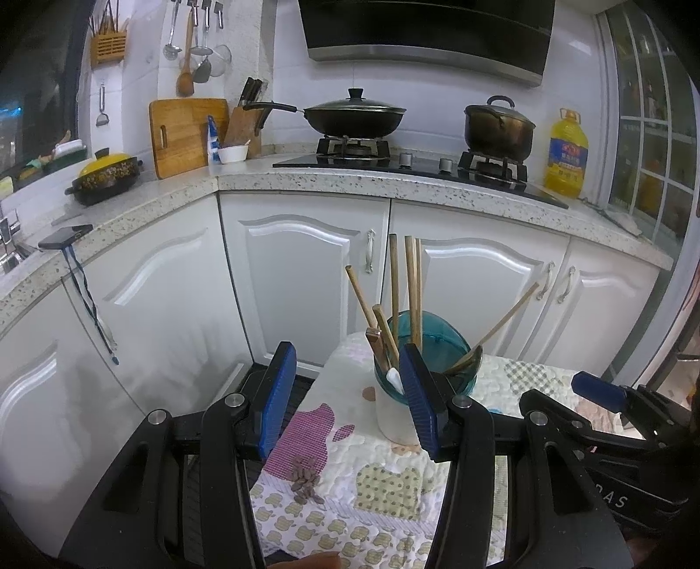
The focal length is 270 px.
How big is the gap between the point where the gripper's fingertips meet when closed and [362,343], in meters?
0.35

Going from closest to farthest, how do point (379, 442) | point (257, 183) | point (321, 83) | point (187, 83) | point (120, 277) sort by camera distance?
point (379, 442), point (120, 277), point (257, 183), point (187, 83), point (321, 83)

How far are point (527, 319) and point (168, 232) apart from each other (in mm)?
893

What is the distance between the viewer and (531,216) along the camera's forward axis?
446 mm

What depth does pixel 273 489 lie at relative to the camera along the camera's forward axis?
24.5 cm

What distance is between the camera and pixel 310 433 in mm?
320

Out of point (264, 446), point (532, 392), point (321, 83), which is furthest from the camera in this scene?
point (321, 83)

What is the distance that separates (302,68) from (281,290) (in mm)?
929

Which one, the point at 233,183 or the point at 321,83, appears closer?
the point at 233,183

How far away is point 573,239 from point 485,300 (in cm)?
27.5

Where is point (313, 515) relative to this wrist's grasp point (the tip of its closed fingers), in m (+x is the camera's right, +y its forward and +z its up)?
(-0.036, 0.089, -0.220)

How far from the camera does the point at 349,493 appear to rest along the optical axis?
24.7 centimetres

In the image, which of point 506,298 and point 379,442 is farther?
point 506,298

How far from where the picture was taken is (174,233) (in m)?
0.51

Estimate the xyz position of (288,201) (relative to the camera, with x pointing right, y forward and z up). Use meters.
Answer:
(-0.134, 0.594, 0.195)

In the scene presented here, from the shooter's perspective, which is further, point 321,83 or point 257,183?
point 321,83

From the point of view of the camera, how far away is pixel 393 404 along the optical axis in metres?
0.26

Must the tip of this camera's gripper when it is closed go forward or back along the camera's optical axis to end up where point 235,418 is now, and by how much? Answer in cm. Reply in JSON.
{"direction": "back", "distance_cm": 6.1}

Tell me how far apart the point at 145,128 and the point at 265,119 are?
452mm

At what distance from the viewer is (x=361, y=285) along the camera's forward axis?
663mm

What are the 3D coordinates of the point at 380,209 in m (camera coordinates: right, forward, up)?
(0.073, 0.552, 0.163)

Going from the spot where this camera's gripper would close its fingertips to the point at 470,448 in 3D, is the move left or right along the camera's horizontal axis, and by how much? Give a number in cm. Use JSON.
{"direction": "right", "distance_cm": 3.2}

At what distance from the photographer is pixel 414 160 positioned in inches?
31.51

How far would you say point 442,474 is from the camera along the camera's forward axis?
261 mm

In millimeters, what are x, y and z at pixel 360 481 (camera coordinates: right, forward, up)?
(17, 260, -231)

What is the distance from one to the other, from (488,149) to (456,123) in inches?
13.41

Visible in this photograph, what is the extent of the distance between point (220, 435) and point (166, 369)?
24.93 inches
